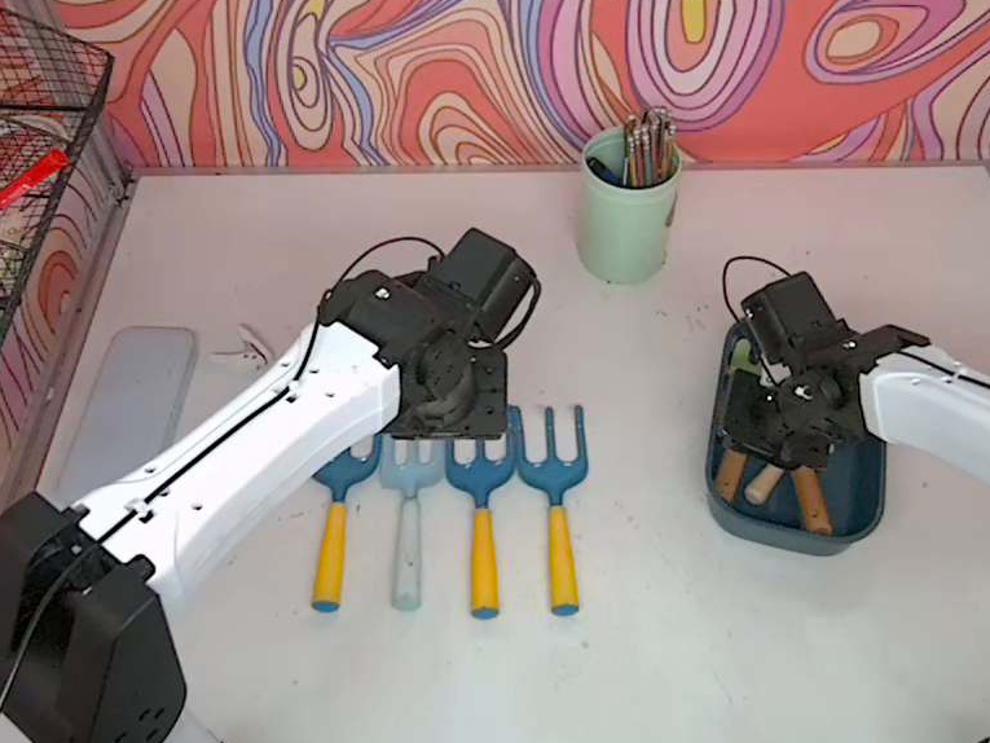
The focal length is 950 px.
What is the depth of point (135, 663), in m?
0.422
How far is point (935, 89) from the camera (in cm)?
118.4
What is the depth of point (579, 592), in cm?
88.1
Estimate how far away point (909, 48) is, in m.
1.138
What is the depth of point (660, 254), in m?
1.138
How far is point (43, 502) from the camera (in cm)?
45.5
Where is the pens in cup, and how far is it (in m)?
(649, 137), 1.011 m
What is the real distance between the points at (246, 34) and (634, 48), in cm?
46.1
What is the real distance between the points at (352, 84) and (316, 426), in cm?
73.7
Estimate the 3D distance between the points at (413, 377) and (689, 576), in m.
0.456
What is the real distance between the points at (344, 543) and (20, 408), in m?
0.426
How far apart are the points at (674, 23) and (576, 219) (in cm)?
25.7
